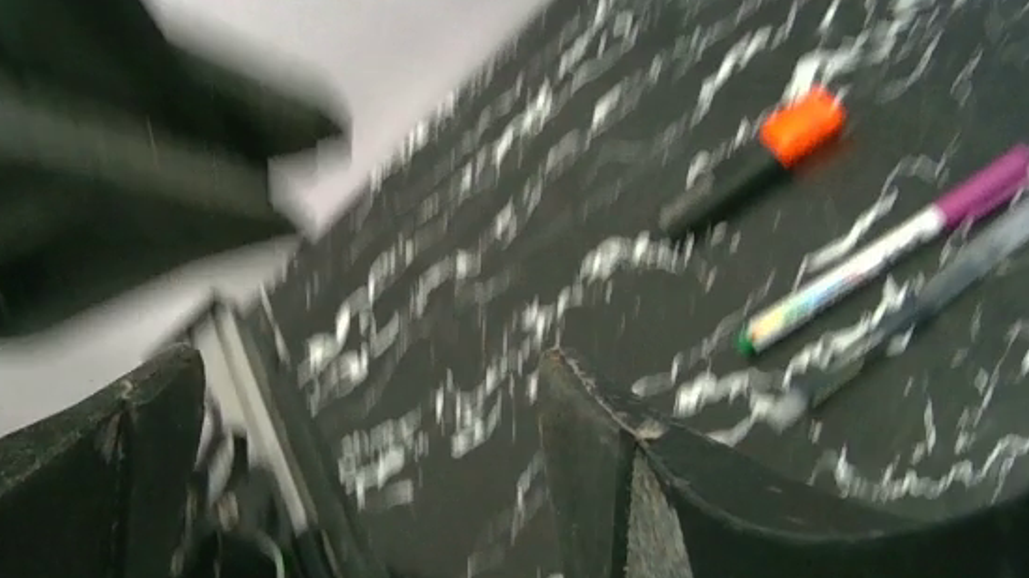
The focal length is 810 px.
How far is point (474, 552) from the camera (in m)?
0.410
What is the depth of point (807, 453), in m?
0.336
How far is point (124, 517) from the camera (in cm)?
10.7
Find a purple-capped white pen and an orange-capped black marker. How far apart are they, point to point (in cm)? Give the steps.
Purple-capped white pen: pixel (988, 189), depth ≈ 34.0 cm
Orange-capped black marker: pixel (801, 128), depth ≈ 40.9 cm
Difference across the image ≈ 6.0 cm
Depth difference = 40.9 - 34.0 = 6.9 cm
Total distance = √(difference across the image² + depth difference²) = √(6.0² + 6.9²) = 9.1 cm
